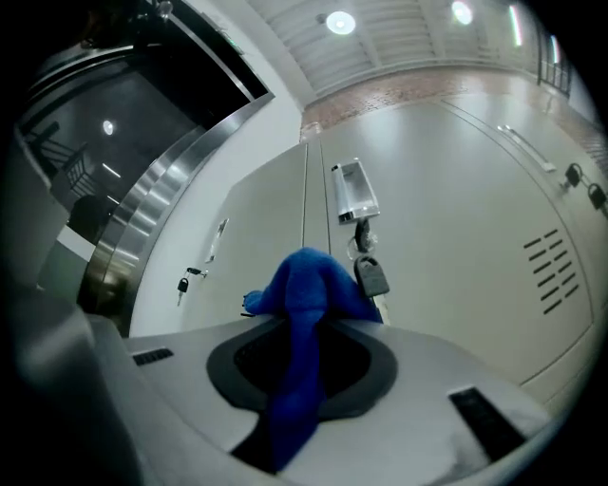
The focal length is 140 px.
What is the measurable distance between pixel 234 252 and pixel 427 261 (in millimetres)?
257

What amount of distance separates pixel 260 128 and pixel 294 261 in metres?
0.998

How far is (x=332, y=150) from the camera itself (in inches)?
8.71

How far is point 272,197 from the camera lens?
24.5 centimetres

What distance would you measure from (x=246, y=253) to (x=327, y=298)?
15.6 cm

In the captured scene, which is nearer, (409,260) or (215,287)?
(409,260)

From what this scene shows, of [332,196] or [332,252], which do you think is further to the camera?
[332,196]

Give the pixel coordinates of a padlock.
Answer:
(370, 276)

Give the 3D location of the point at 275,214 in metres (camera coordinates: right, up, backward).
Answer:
(-0.046, 0.040, -0.216)

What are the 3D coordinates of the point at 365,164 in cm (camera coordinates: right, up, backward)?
(8.0, 10.1, -16.9)

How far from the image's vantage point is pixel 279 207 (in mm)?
219

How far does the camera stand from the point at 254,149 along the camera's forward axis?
0.639m

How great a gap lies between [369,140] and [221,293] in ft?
1.098

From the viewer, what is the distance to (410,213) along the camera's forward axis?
0.370 feet

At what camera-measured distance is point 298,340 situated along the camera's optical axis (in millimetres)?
86

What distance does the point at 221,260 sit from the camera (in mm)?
241

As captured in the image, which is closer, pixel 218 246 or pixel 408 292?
pixel 408 292

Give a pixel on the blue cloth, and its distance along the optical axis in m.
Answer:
[305,294], 0.090 m

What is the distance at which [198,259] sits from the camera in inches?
12.24
